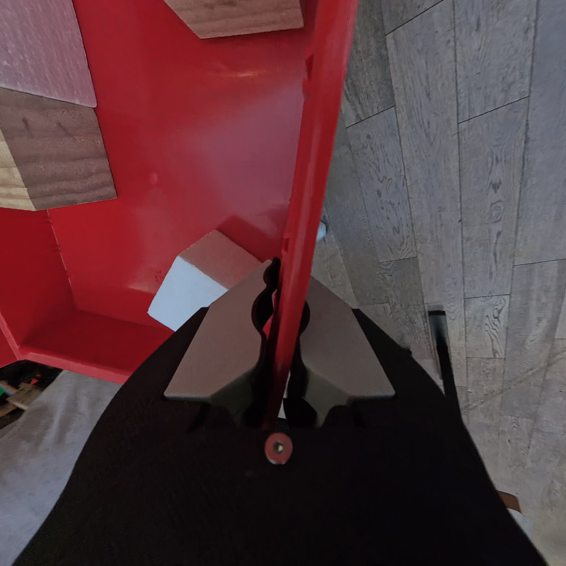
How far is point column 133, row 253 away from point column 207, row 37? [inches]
~5.4 inches
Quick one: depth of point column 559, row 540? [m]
~2.424 meters
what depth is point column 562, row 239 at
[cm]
~86.3 centimeters
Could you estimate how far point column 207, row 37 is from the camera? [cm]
~11.2 centimeters
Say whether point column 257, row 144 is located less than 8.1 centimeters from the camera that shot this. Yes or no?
no
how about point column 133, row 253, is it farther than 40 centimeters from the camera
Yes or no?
no
